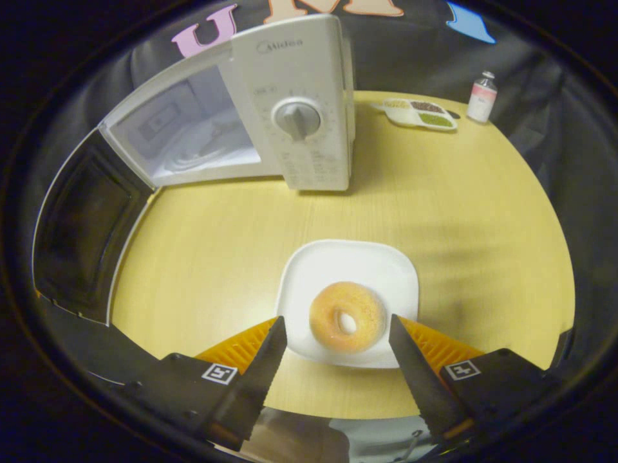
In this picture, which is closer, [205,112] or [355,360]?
[355,360]

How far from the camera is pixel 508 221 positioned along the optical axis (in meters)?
0.188

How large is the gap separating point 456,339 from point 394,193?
21.9 cm

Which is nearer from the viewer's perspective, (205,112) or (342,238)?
(342,238)

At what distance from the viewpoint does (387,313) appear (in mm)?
175

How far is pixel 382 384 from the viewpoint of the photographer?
14.2cm

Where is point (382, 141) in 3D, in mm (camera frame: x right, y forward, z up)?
(120, 307, 179)

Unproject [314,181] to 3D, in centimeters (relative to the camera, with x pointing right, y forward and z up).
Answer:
(0.6, 24.8, 7.0)

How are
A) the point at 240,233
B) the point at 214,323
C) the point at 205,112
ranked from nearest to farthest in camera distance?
the point at 214,323
the point at 240,233
the point at 205,112

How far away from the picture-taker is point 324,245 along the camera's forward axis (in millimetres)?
228

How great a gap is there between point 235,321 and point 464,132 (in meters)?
0.542

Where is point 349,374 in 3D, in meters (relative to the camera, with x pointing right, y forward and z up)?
(0.035, 0.156, -0.163)

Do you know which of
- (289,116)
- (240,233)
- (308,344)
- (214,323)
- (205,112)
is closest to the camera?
(289,116)

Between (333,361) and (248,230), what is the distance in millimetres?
205

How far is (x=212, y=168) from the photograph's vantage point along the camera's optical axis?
0.292m

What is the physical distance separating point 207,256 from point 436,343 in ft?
0.910

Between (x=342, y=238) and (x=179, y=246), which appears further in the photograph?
(x=179, y=246)

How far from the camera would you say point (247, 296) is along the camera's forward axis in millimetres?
220

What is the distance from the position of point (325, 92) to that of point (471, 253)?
0.247 meters

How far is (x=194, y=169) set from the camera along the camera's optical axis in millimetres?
298

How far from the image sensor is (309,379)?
0.162 metres

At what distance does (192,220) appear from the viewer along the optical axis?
0.300 metres

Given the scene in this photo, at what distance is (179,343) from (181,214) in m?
0.239
